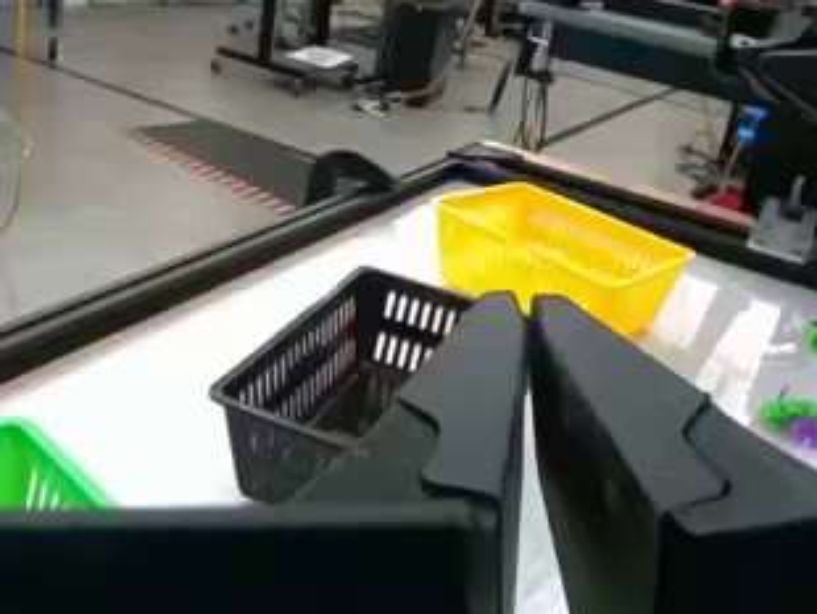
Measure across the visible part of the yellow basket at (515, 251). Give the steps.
Actual span ≈ 15.9 cm
Edge pixels: (438, 222), (672, 286)
Apparent span = √((672 − 438)² + (286 − 222)²) = 243 px
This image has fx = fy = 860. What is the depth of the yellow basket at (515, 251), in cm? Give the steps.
Depth = focal length × actual span ÷ apparent span = 860 × 15.9 ÷ 243 = 56.3 cm
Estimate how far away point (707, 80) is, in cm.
106.8
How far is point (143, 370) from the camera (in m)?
0.43
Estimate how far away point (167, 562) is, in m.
0.04
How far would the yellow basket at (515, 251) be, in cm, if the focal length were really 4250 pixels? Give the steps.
Depth = focal length × actual span ÷ apparent span = 4250 × 15.9 ÷ 243 = 278.1 cm
